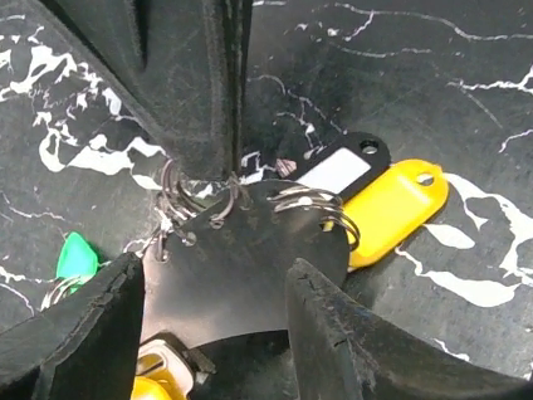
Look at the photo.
Q1. How far ahead of the fingertips, along the gripper's axis, is the yellow plastic-headed key at <399, 201>? (in cm) Digits only.
A1. 4

Q2. In the left-right direction, how far is the white label at <343, 165> from the fingers? (in cm) Digits only. Positive means left.
A2. -5

Q3. Need to know: does aligning with the yellow plastic-headed key at <399, 201> require a leftward move of the jaws? Answer yes or no.
A3. no

Q4. how far in front of the tool tip is the white label at <343, 165>, along the approach
(in cm) Digits only.
A4. 6

